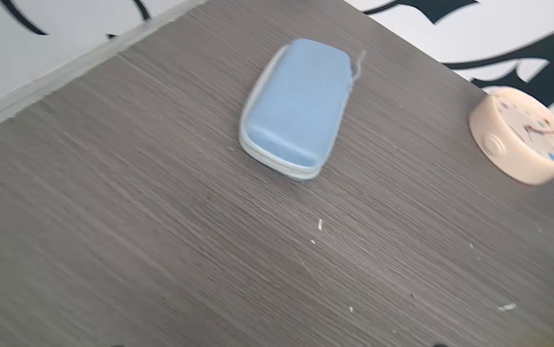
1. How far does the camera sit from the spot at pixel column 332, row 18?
482 mm
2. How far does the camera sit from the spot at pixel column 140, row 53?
310 mm
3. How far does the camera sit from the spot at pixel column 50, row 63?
311 mm
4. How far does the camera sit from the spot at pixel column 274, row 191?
265 mm
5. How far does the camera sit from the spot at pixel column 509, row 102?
433 mm
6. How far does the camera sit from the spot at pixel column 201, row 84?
311 mm
